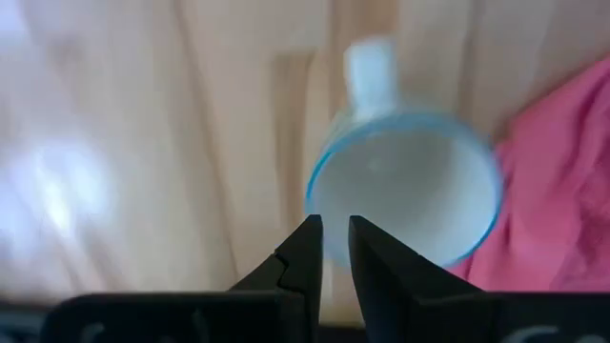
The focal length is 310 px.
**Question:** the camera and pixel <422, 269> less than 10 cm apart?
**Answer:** Yes.

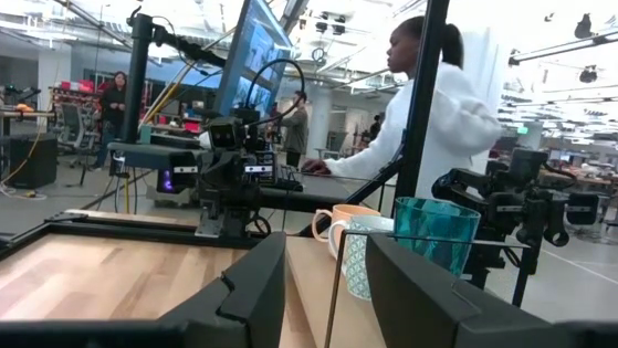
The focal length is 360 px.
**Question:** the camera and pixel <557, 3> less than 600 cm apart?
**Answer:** Yes.

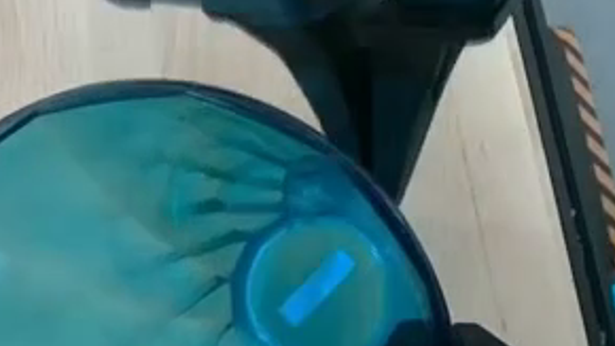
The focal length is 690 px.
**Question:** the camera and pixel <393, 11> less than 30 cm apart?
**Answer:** Yes.

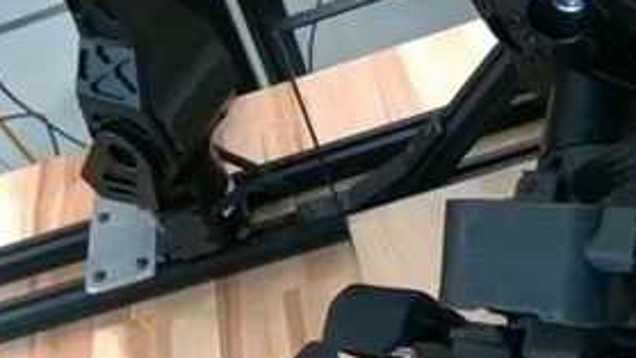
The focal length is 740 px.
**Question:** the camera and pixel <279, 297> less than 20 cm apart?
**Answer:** No.

